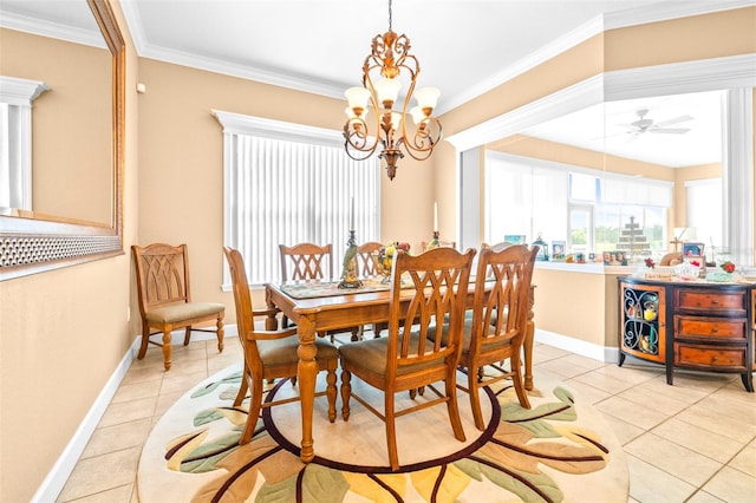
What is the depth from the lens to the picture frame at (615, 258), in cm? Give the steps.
Edge pixels: (603, 257), (626, 258)
True size across the view ≈ 22.8 cm
Apparent size = √((626 − 603)² + (258 − 257)²) = 23 px
Focal length ≈ 340 px
Depth = focal length × true size / apparent size = 340 × 22.8 / 23 = 337.0 cm
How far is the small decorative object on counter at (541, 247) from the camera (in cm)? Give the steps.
Edge pixels: (538, 232), (546, 261)
True size across the view ≈ 34.9 cm
Apparent size = √((546 − 538)² + (261 − 232)²) = 30 px
Depth = focal length × true size / apparent size = 340 × 34.9 / 30 = 395.5 cm
